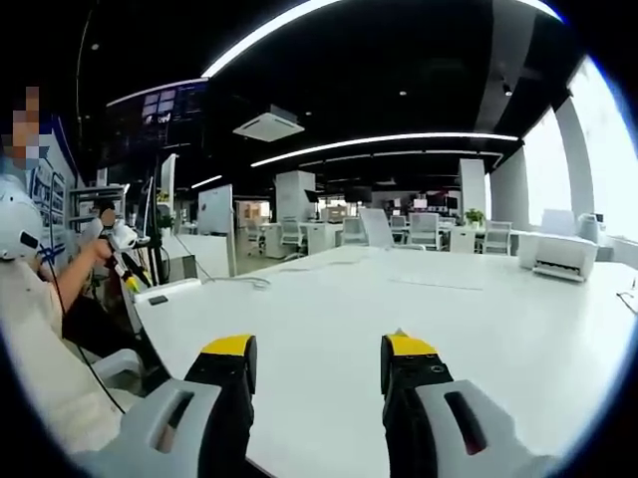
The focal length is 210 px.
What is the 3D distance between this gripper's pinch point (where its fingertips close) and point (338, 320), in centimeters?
27.1

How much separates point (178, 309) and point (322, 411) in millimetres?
393

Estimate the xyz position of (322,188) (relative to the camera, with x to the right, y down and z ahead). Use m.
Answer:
(0.106, -1.418, 5.455)

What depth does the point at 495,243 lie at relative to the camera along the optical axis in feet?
7.43

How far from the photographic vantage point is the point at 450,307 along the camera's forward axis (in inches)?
15.23

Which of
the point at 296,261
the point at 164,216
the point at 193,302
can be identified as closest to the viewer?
the point at 193,302

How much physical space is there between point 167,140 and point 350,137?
4111 millimetres

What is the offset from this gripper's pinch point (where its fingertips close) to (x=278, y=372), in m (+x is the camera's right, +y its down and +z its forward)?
(-0.063, 0.114, 0.102)

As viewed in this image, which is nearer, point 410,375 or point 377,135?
point 410,375

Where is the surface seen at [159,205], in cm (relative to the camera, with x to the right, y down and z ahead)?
(-252.6, -57.8, 259.0)

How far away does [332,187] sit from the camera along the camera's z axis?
5.40 metres

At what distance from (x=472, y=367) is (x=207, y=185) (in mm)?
5649

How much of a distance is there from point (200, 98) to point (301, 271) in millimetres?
880

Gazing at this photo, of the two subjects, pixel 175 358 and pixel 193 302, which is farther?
pixel 193 302

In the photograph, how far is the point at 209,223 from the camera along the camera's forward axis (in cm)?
261.9

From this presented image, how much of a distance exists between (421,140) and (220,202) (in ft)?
14.09

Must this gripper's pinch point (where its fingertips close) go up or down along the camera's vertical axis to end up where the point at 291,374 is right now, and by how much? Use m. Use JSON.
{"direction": "down", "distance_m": 0.114}

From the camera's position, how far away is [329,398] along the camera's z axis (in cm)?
18.6

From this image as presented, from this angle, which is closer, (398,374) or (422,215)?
(398,374)

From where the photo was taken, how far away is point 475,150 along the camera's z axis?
381.4 cm

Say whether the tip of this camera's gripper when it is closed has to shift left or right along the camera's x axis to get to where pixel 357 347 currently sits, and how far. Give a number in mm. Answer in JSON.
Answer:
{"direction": "right", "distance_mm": 48}

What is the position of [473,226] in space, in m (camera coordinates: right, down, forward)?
(2.655, -0.267, 2.893)

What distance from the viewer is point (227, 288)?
55.0 cm

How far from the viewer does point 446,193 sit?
16.115 ft

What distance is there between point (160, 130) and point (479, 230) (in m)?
3.75

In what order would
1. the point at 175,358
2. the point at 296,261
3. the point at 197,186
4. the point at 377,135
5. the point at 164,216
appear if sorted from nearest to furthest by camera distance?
1. the point at 175,358
2. the point at 296,261
3. the point at 164,216
4. the point at 377,135
5. the point at 197,186

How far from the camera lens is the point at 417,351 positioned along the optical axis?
82mm
